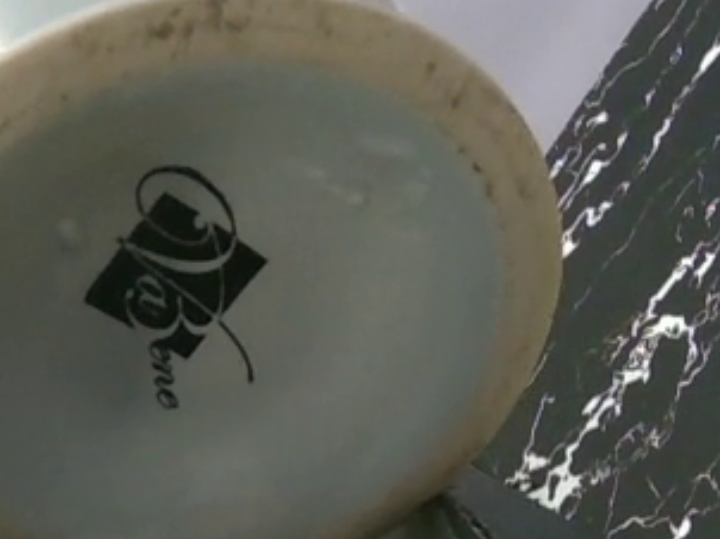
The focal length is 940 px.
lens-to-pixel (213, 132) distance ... 0.080 m
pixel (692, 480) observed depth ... 0.508 m
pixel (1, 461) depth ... 0.085 m
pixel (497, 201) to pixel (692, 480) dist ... 0.462 m
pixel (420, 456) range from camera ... 0.101 m
